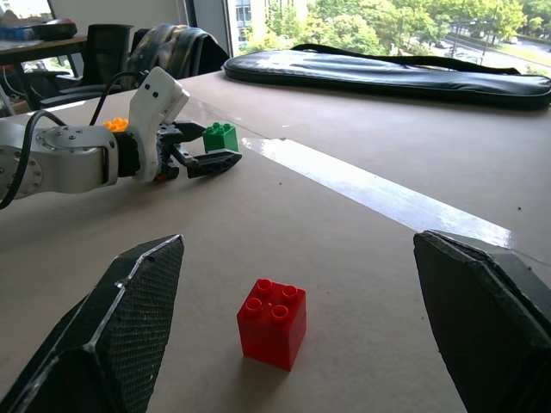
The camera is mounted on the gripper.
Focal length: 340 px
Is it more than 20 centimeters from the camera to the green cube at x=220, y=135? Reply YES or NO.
YES.
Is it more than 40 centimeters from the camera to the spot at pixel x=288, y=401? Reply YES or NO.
NO.
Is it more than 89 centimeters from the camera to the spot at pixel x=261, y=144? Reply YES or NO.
NO.
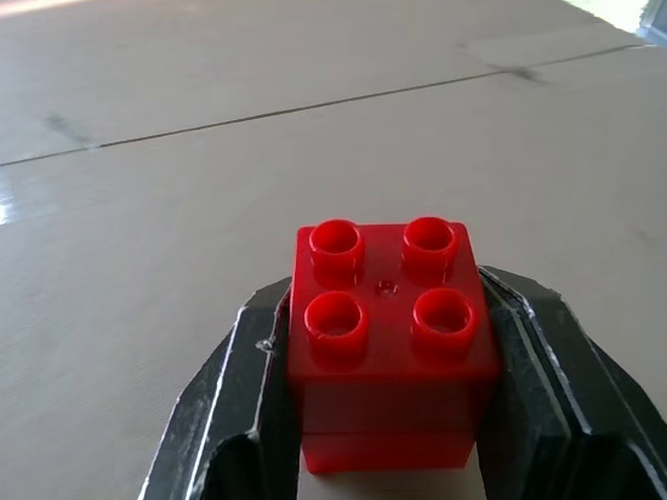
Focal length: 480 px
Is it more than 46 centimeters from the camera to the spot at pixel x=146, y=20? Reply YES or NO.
NO.
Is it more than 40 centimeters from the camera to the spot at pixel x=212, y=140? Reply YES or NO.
NO.
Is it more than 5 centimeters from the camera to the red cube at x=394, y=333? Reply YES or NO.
YES.
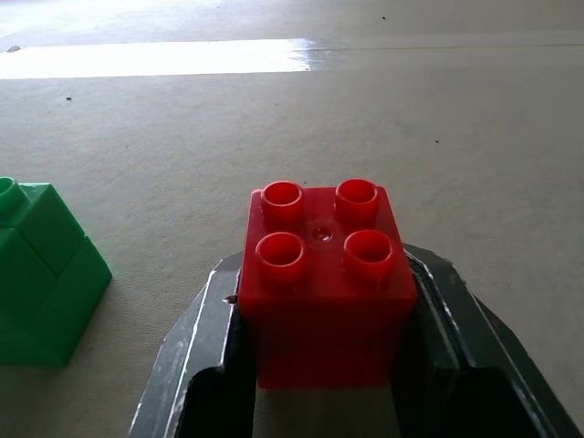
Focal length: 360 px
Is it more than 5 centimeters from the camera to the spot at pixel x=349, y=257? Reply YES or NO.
YES.
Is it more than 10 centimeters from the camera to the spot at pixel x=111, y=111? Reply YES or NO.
YES.
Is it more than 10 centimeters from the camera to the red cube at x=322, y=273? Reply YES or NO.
NO.
